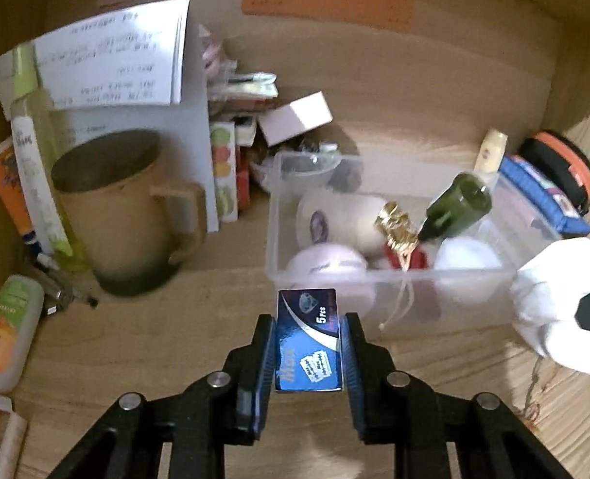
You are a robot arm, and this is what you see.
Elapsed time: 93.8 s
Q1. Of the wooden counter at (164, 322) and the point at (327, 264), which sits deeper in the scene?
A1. Farther: the wooden counter

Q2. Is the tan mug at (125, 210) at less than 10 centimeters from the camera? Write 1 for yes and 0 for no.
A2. 0

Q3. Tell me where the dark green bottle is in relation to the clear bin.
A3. The dark green bottle is in the clear bin.

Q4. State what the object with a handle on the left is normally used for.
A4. Holding drinks

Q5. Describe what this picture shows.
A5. A black two-fingered gripper is at a small blue box on a wooden surface, with a brown mug, a clear bin of assorted items and some papers behind it.

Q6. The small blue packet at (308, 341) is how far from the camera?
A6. Maybe 11.7 centimeters.

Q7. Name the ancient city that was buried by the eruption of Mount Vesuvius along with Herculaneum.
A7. Pompeii was buried along with Herculaneum in 79 AD.

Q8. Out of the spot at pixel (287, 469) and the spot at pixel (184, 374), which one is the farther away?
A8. The spot at pixel (184, 374) is further away.

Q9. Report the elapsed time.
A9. The elapsed time is 93.8 seconds.

